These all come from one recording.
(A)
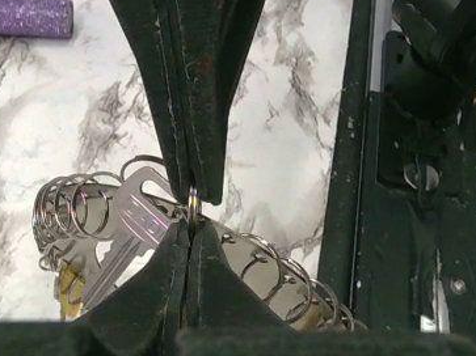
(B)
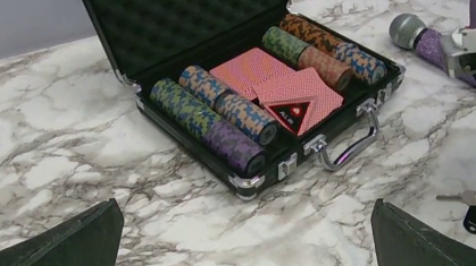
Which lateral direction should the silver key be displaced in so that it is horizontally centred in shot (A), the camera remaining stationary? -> right
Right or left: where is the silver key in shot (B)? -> right
